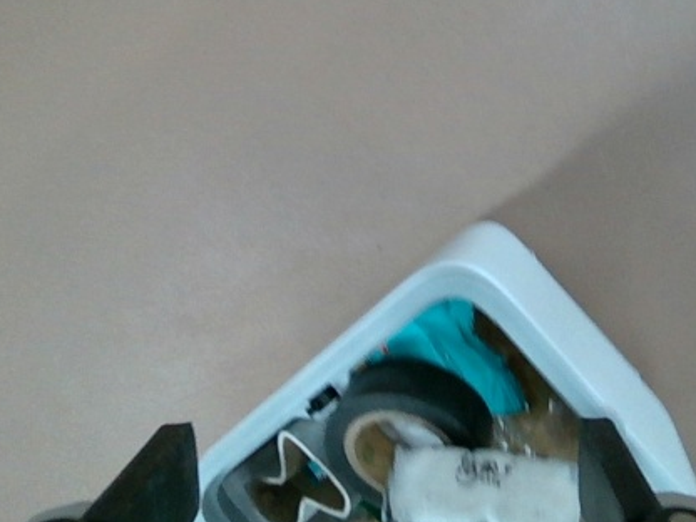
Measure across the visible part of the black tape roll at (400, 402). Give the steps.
True span ~ 5.7 cm
Edges: (330, 459), (467, 383)
Span in the image = sqrt((467 - 330)**2 + (459 - 383)**2) = 157 px
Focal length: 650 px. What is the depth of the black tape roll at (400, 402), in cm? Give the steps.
Depth = focal length * true span / span in the image = 650 * 5.7 / 157 = 23.6 cm
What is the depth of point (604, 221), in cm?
31.2
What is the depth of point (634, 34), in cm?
29.9
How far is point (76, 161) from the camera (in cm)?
36.3
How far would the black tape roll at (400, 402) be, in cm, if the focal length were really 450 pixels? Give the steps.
Depth = focal length * true span / span in the image = 450 * 5.7 / 157 = 16.3 cm
